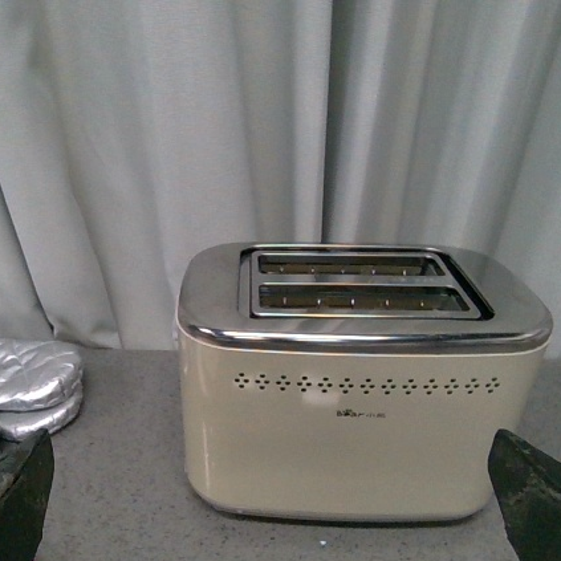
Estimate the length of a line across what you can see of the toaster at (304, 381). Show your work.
Physical size ≈ 22.9 cm
Edge pixels: (181, 380), (531, 385)
Size in the image = √((531 - 181)² + (385 - 380)²) = 350 px
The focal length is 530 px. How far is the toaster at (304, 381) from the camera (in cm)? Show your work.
Distance from the camera = focal length × physical size / size in the image = 530 × 22.9 / 350 = 34.7 cm
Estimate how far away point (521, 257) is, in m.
0.597
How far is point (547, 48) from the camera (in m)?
0.474
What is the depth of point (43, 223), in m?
0.542
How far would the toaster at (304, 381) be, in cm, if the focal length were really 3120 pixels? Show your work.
Distance from the camera = focal length × physical size / size in the image = 3120 × 22.9 / 350 = 204.1 cm
